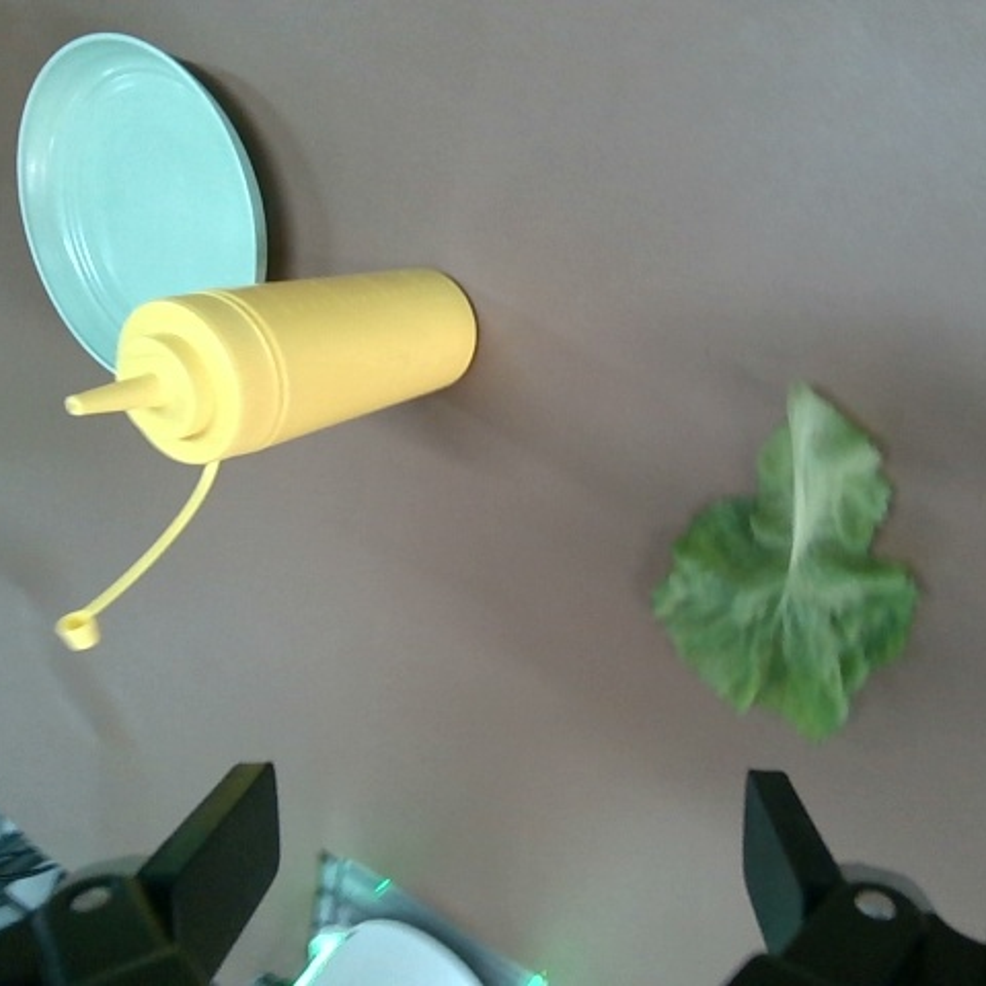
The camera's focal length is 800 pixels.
Question: Is the arm lined up on the green lettuce leaf at 775,600, give or take 5 cm?
Answer: No.

Question: How far does the camera sit from the green lettuce leaf at 775,600?
Answer: About 37.2 cm.

